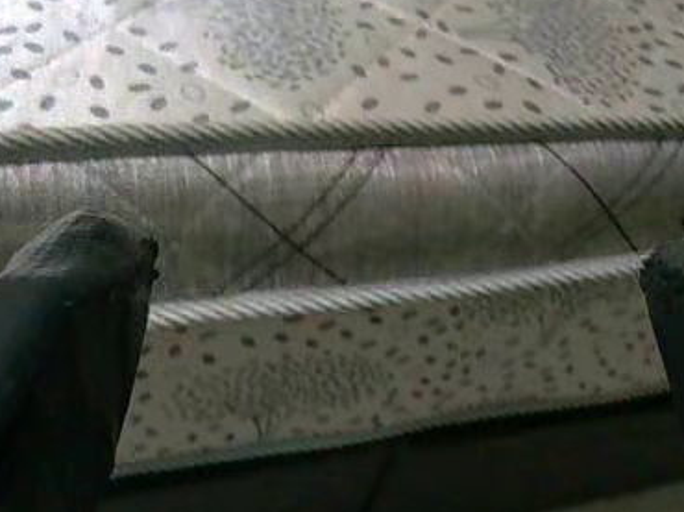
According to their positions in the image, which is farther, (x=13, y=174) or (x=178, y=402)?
(x=178, y=402)

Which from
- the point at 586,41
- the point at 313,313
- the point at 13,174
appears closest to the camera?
the point at 13,174

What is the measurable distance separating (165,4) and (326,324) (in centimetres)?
16.1

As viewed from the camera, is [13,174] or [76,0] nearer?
[13,174]

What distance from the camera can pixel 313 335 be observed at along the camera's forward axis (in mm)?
330

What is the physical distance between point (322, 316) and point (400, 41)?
5.19 inches

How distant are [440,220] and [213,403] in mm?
140

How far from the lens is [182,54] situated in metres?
0.314

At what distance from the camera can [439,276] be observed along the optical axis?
12.64 inches

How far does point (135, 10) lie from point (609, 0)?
0.819 ft

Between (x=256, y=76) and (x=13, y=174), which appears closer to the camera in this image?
(x=13, y=174)

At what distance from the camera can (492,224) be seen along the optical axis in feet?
1.035

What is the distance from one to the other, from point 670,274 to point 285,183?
20.5 centimetres

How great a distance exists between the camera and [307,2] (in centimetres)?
35.4

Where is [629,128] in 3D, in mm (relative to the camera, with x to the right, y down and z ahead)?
(126, -56, 326)

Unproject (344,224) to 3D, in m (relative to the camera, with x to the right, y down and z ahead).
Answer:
(0.001, -0.013, 0.297)

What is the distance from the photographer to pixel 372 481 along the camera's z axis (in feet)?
1.647

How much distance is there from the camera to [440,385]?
401 millimetres

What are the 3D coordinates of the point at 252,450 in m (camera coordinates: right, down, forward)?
(-0.048, 0.105, 0.417)

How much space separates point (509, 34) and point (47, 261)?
325 millimetres

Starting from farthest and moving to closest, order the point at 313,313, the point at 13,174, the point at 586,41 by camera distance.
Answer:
the point at 586,41 → the point at 313,313 → the point at 13,174

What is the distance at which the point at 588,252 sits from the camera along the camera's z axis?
0.340 m

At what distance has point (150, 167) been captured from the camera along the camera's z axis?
0.275 meters
